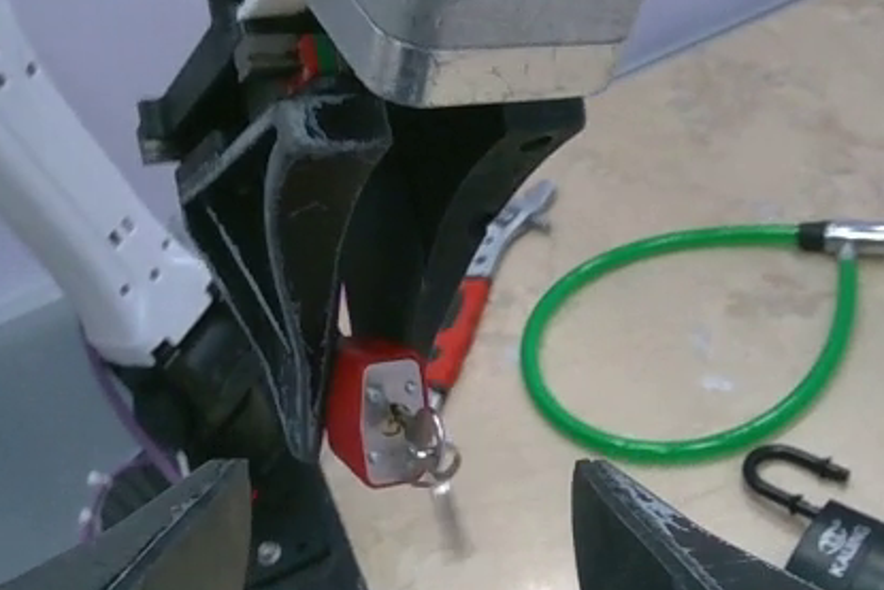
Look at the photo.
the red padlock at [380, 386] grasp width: 27 millimetres
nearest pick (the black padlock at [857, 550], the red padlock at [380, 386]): the red padlock
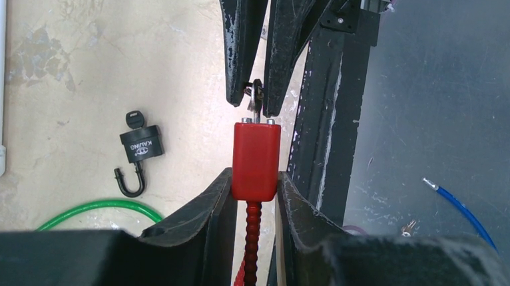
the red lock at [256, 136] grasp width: 17 millimetres
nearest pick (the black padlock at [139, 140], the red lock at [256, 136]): the red lock
